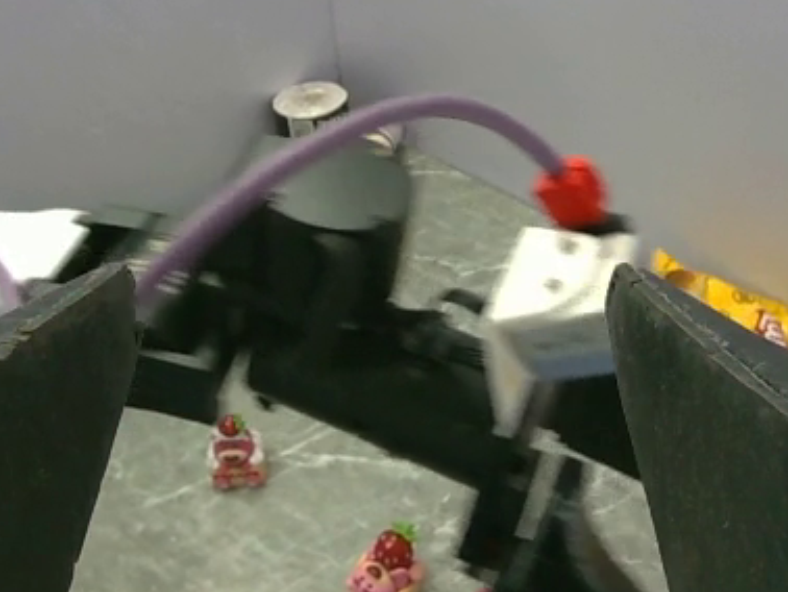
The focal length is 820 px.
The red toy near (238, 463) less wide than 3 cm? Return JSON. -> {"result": false}
